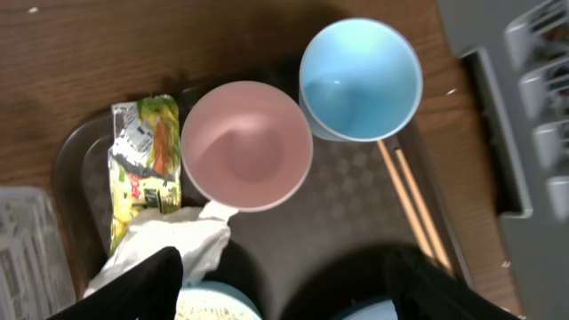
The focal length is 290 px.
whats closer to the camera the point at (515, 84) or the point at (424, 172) The point at (515, 84)
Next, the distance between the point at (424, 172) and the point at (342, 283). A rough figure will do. Approximately 12 cm
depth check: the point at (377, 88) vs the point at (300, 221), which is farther The point at (300, 221)
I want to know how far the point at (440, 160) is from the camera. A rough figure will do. Approximately 27 cm
